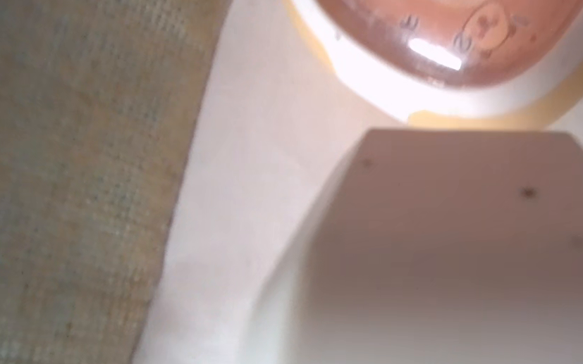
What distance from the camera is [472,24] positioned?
11.4 centimetres

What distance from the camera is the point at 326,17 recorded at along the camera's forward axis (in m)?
0.13

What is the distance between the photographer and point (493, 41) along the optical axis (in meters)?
0.11

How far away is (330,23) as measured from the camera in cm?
12.6

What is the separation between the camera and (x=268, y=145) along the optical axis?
139 mm

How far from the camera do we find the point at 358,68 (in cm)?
12.2

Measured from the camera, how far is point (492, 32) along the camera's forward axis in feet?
0.36

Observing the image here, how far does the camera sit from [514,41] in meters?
0.11
